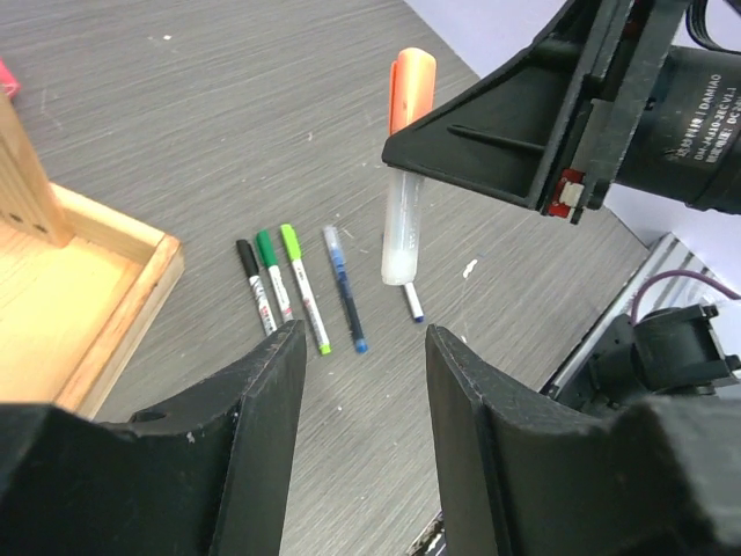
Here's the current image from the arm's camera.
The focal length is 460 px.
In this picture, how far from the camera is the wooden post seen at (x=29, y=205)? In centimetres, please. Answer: 34.0 centimetres.
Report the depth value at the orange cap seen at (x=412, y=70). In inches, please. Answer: 8.6 inches.
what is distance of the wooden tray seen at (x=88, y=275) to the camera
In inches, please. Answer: 15.3 inches.
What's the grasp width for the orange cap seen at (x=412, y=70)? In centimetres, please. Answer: 2.1 centimetres.
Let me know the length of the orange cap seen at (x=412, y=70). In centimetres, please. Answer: 3.5 centimetres.
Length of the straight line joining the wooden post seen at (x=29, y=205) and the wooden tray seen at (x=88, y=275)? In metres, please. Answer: 0.073 metres.
